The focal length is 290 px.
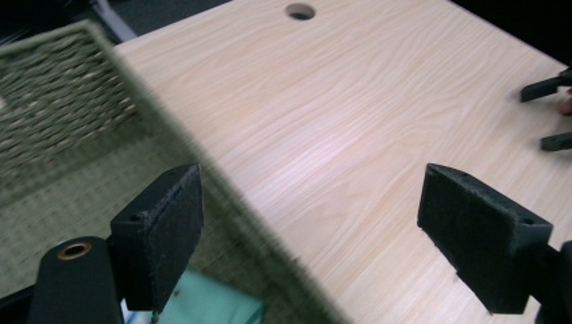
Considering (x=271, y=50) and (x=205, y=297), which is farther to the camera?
(x=271, y=50)

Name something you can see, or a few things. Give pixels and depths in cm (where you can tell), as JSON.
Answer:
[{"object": "cloth", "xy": [217, 305], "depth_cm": 22.4}, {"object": "basket wall", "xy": [204, 168]}]

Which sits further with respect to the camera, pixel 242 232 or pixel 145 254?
pixel 242 232

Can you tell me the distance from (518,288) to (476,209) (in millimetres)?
19

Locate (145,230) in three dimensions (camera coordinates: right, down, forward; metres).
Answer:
(-0.030, 0.015, 0.062)

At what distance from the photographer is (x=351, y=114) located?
364 mm

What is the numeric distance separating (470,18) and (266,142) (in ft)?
1.454

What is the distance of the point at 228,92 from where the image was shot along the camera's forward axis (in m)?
0.365

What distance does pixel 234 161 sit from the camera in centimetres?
31.5

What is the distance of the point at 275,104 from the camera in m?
0.362

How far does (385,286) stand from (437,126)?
0.706 feet

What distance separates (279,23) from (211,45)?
0.114m

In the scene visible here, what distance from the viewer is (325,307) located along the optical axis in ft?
0.463

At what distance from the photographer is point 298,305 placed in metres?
0.213

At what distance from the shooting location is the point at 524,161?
1.153ft

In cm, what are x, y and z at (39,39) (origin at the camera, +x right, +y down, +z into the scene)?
(-18.9, -9.4, 22.3)

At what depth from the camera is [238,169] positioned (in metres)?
0.311
